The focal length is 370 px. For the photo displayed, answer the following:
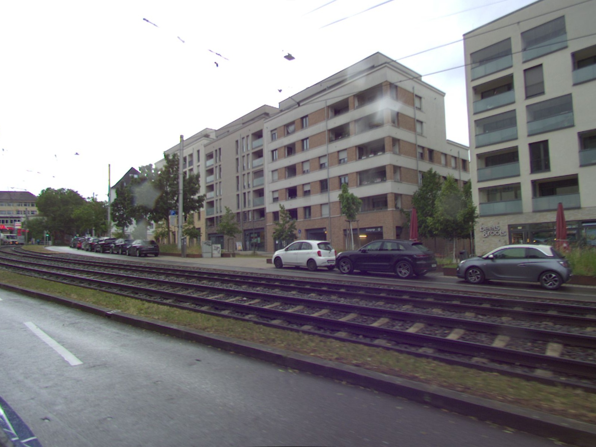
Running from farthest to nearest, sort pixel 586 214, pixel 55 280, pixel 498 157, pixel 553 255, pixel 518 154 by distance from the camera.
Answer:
pixel 498 157
pixel 518 154
pixel 586 214
pixel 553 255
pixel 55 280

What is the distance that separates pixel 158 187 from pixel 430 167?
29.9m

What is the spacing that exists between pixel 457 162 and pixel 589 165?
22.7 metres

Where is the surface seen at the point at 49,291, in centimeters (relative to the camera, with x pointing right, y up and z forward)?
(-613, -162, 907)

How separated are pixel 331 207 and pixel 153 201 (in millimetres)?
19714

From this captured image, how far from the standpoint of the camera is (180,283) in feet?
36.2

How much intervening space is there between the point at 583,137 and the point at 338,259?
911 inches

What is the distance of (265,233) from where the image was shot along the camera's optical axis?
53.6 m

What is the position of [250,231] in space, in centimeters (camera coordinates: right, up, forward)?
(-740, -116, 5703)

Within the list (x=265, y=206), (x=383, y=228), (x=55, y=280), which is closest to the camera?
(x=55, y=280)

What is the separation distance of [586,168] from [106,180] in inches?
2181

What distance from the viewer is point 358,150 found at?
42.0 m

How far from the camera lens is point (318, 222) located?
150 ft

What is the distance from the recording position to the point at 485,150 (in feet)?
102

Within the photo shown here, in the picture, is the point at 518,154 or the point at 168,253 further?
the point at 168,253

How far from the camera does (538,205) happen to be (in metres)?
28.2

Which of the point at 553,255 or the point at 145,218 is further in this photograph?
the point at 145,218

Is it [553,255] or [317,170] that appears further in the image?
[317,170]

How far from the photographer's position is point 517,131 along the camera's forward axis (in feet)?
96.1

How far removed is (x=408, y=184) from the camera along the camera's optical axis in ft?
131

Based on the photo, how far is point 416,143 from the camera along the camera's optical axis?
137ft

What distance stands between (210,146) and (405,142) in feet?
125

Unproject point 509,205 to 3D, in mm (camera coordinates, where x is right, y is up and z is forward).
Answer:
(16726, 1427, 29593)
